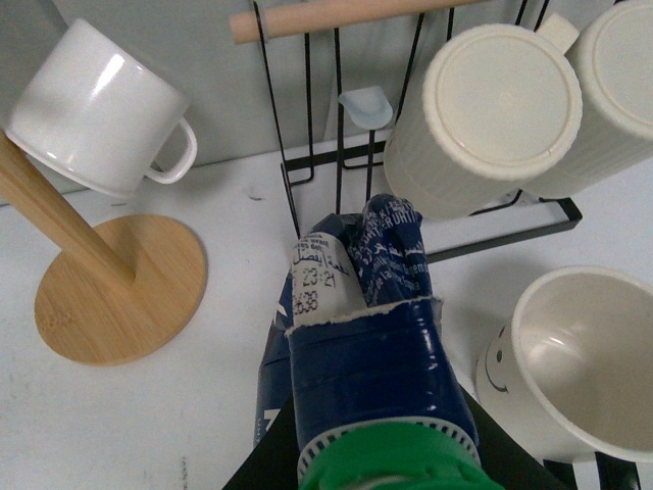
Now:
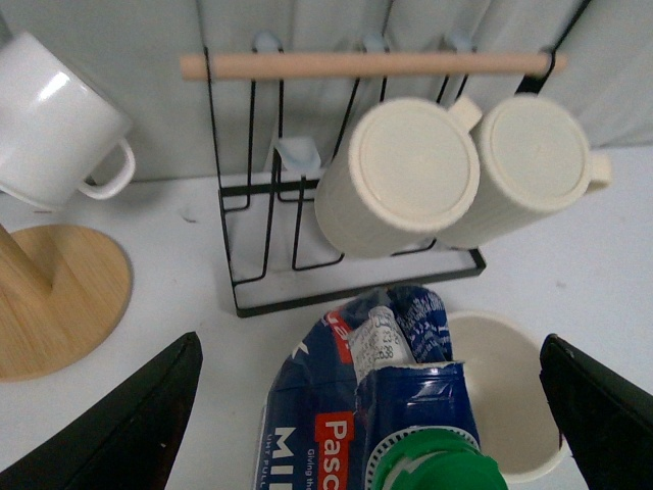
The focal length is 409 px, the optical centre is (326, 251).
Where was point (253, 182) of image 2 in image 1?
[315, 152]
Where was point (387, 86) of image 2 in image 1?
[455, 20]
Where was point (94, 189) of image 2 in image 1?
[160, 174]
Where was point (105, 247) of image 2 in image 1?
[178, 232]
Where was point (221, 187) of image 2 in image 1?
[285, 160]
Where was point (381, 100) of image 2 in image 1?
[448, 40]
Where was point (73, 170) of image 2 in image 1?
[139, 155]
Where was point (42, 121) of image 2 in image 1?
[104, 108]
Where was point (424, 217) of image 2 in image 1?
[518, 162]
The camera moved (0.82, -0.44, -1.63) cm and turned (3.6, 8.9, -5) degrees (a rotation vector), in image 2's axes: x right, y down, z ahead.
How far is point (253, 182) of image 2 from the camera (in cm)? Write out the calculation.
Match in image 1: (315, 152)
Lens distortion: small
With the camera's turn undone = (315, 152) rotated by (-3.6, -8.9, 5) degrees = (259, 174)
Shift in y = 174 - 182 = -8 px, too small to triangulate
Depth ~ 39.4 cm
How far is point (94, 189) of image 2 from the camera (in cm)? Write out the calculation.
Match in image 1: (160, 174)
Lens distortion: small
With the camera's turn undone = (160, 174) rotated by (-3.6, -8.9, 5) degrees = (90, 177)
Shift in y = 177 - 189 = -12 px
Pixels from centre = 177 - 251 = -74 px
Depth = (focal length * move down - pixels from centre * move ahead) / shift = (409 * (-0.44) - (-74) * (-1.63)) / (-12) = (-179.96 - 120.62) / (-12) = -300.58 / (-12) = 25.0 cm
